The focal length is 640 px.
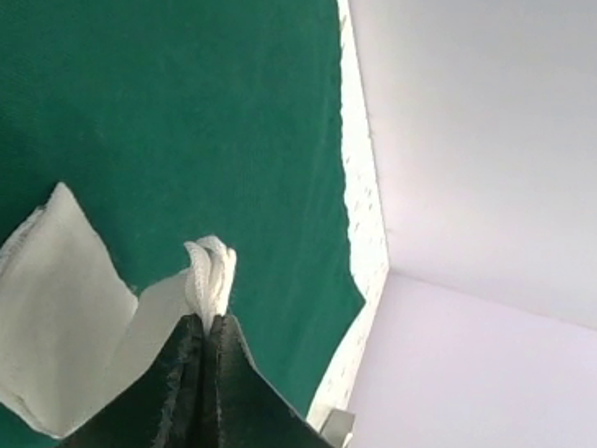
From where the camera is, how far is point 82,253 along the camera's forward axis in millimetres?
161

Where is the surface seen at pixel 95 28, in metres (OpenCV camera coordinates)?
(-0.047, -0.046, 0.145)

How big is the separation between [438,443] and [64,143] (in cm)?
97.7

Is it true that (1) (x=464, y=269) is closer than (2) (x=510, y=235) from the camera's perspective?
No

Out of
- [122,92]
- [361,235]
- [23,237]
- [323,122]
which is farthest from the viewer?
[361,235]

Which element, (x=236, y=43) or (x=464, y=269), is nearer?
(x=236, y=43)

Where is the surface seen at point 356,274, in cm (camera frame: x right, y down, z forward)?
(6.1, 5.4, 69.0)

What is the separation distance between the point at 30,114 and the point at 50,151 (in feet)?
0.040

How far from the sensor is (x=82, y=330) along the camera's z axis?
0.556 feet

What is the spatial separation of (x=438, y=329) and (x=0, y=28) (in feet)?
3.312

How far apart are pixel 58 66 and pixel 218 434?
94 millimetres

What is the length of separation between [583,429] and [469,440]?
0.539 feet

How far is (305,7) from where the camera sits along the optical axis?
272 millimetres

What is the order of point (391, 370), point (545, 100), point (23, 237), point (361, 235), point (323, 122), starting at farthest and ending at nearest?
point (391, 370), point (361, 235), point (545, 100), point (323, 122), point (23, 237)

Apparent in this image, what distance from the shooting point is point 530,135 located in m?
0.468

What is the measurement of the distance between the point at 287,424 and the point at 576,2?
11.98 inches

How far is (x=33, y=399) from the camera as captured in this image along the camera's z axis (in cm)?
15.5

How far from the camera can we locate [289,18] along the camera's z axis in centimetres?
25.9

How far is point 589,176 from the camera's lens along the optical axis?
19.66 inches

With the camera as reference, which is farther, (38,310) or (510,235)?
(510,235)

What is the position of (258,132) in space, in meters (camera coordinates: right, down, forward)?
(-0.017, -0.038, 0.262)

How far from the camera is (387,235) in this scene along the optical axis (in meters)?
0.874

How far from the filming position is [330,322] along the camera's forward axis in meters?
0.551
